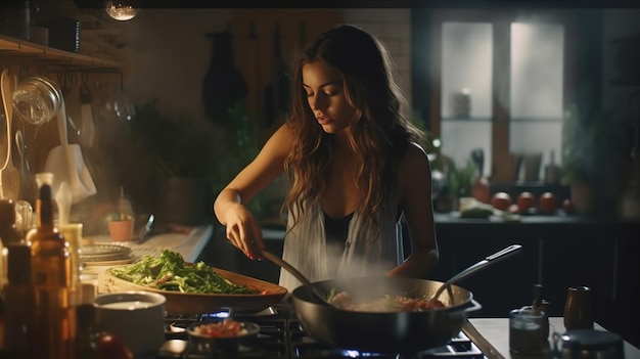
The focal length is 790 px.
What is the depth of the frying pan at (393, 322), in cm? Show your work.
Edges: (291, 293), (521, 250)
Physical size ~ 39.3 cm
Size in pixels = sqrt((521 - 291)**2 + (293 - 250)**2) = 234 px
Depth = focal length * physical size / size in pixels = 790 * 39.3 / 234 = 132.7 cm
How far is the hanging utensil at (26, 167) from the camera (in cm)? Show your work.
Edges: (22, 132), (28, 202)
Physical size ~ 21.3 cm
Size in pixels = sqrt((28 - 22)**2 + (202 - 132)**2) = 70 px
Depth = focal length * physical size / size in pixels = 790 * 21.3 / 70 = 240.4 cm
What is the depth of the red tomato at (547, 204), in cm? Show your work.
Edges: (547, 191), (547, 214)
Physical size ~ 12.2 cm
Size in pixels = 214 - 191 = 23 px
Depth = focal length * physical size / size in pixels = 790 * 12.2 / 23 = 419.0 cm
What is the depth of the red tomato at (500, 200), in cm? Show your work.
Edges: (490, 202), (511, 202)
Physical size ~ 11.3 cm
Size in pixels = 511 - 490 = 21 px
Depth = focal length * physical size / size in pixels = 790 * 11.3 / 21 = 425.1 cm
